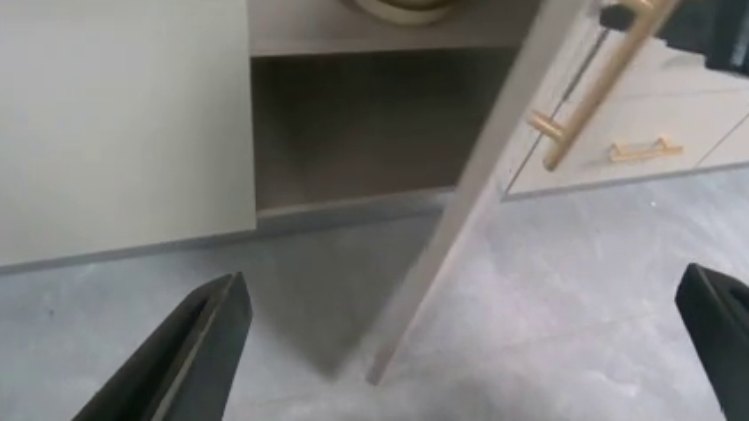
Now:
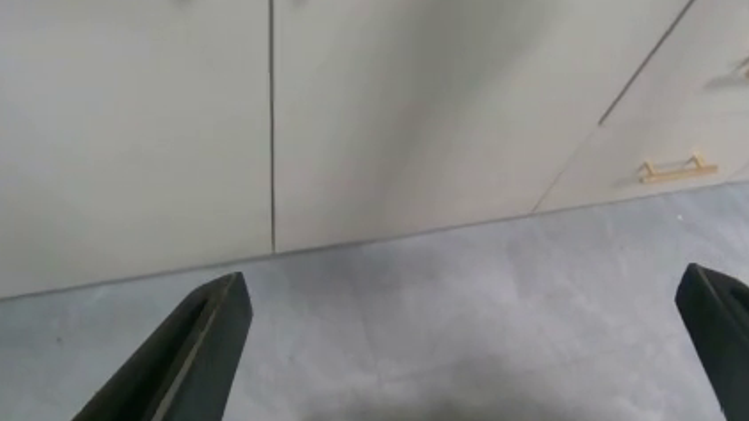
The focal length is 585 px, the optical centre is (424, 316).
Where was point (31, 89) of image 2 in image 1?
[25, 46]
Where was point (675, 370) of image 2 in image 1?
[650, 347]
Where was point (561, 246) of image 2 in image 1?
[538, 228]
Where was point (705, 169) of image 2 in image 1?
[671, 150]
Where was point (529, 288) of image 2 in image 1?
[507, 268]
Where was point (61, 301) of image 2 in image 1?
[52, 276]
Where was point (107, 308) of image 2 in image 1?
[97, 283]
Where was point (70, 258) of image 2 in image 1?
[61, 225]
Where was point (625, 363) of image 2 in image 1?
[601, 340]
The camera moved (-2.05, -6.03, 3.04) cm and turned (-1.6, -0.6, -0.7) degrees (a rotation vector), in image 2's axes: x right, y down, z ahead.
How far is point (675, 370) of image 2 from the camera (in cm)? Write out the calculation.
Match in image 1: (650, 347)
Lens distortion: small
With the camera's turn undone = (650, 347) rotated by (1.6, 0.6, 0.7) degrees = (657, 334)
Parallax in y = 334 − 370 = -36 px
Pixels from centre = 334 − 316 = 18 px
Depth = (focal length × move down − pixels from centre × move ahead) ÷ parallax = (585 × (-6.03) − 18 × 3.04) ÷ (-36) = (-3527.55 − 54.72) ÷ (-36) = -3582.27 ÷ (-36) = 99.5 cm
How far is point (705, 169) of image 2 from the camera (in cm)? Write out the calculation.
Match in image 1: (671, 150)
Lens distortion: small
With the camera's turn undone = (671, 150) rotated by (1.6, 0.6, 0.7) degrees = (682, 135)
Parallax in y = 135 − 169 = -34 px
Pixels from centre = 135 − 316 = -181 px
Depth = (focal length × move down − pixels from centre × move ahead) ÷ parallax = (585 × (-6.03) − (-181) × 3.04) ÷ (-34) = (-3527.55 − (-550.24)) ÷ (-34) = -2977.31 ÷ (-34) = 87.6 cm
